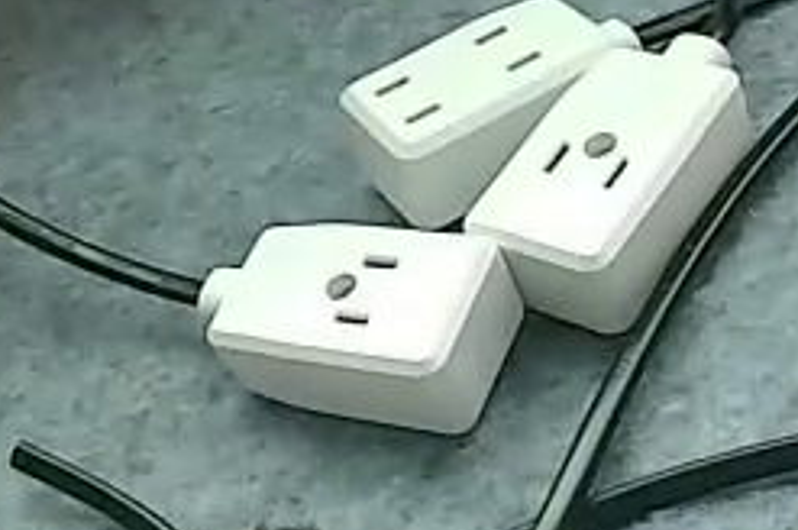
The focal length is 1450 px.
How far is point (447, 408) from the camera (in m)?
0.236
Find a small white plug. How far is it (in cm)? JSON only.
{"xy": [609, 185], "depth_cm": 24.0}
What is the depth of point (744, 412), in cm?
22.6
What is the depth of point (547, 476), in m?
0.231
